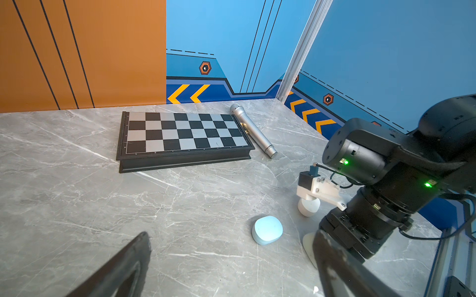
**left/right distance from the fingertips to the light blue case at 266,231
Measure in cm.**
The left/right gap between the gripper fingers and the light blue case at 266,231 measures 6.7 cm right.

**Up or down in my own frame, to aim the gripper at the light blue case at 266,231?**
In the end effector's frame, the vertical direction toward the light blue case at 266,231 is down.

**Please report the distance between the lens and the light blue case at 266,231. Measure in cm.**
From the lens, the light blue case at 266,231 is about 30.8 cm away.

